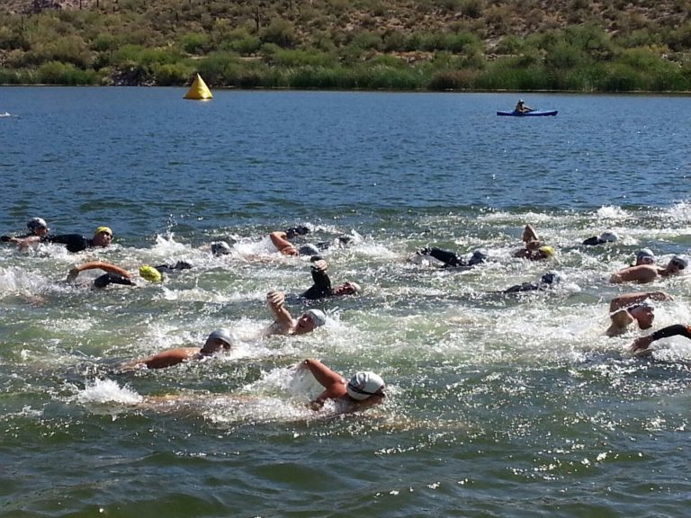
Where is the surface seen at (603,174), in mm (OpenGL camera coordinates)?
(9000, 2969, -35188)

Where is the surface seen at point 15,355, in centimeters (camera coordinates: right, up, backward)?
(-464, -136, -1417)

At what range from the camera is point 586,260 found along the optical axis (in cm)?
2086

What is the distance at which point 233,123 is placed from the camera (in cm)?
5522

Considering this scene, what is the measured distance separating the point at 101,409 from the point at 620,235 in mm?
15244

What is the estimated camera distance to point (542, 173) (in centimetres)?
3559

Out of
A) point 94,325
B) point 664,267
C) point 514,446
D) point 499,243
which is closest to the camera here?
point 514,446

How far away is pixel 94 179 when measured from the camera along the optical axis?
33.2 metres

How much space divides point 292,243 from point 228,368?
1001 centimetres

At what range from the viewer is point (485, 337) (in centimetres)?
1506

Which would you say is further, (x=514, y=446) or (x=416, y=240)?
(x=416, y=240)

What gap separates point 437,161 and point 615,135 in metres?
12.5

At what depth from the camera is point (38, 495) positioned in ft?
32.3

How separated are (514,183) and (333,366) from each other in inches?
819

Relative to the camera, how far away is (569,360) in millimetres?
14031

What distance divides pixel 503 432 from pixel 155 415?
4.07m

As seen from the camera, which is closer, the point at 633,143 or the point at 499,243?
the point at 499,243

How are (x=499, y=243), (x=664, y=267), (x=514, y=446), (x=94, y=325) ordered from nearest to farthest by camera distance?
(x=514, y=446)
(x=94, y=325)
(x=664, y=267)
(x=499, y=243)

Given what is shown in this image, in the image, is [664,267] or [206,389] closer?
[206,389]

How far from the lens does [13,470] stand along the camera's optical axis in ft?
34.3

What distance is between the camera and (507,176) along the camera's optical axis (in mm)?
34594

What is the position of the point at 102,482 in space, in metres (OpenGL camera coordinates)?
(-2.45, -2.25, -10.13)

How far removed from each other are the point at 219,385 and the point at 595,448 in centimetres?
478
